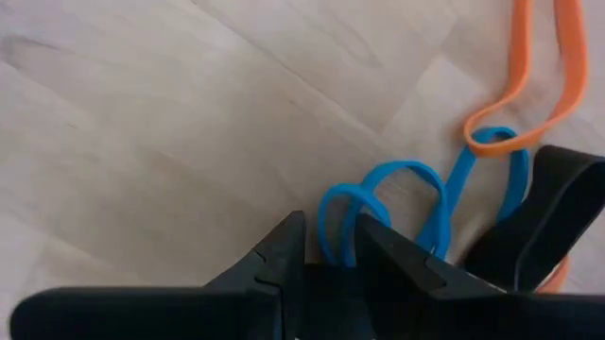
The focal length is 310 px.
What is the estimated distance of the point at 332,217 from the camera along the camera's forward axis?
0.114 metres

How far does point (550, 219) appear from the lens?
0.339 feet

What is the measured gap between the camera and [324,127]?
0.345 ft

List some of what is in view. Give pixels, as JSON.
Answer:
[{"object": "orange band", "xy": [539, 80]}, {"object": "black band", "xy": [559, 204]}, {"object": "blue rubber band", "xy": [379, 204]}]

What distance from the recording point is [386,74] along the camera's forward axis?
103mm

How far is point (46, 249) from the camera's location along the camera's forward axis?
0.352 ft

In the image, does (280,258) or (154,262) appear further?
(154,262)

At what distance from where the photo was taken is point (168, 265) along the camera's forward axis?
0.370 ft

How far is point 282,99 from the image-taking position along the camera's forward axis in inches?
4.01

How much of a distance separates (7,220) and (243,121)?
87 millimetres

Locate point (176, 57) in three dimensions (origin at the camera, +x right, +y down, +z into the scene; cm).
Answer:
(-4.0, -3.6, 9.6)

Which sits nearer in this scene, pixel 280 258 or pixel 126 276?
pixel 280 258

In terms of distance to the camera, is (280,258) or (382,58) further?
(382,58)

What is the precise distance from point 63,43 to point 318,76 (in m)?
0.078

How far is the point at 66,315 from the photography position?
0.035 metres

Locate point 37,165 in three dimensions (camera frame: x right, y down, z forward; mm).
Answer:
(-88, -2, 100)

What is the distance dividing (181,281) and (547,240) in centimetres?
13.2

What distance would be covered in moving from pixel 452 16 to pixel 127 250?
138mm
